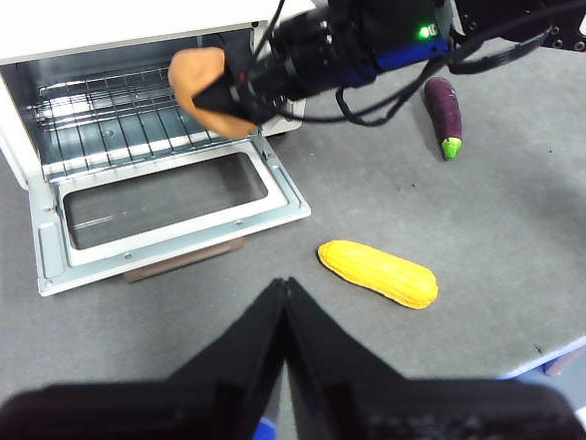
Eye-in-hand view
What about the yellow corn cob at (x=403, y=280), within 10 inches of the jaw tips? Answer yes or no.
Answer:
No
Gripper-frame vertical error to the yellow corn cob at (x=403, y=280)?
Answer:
6.9 inches down
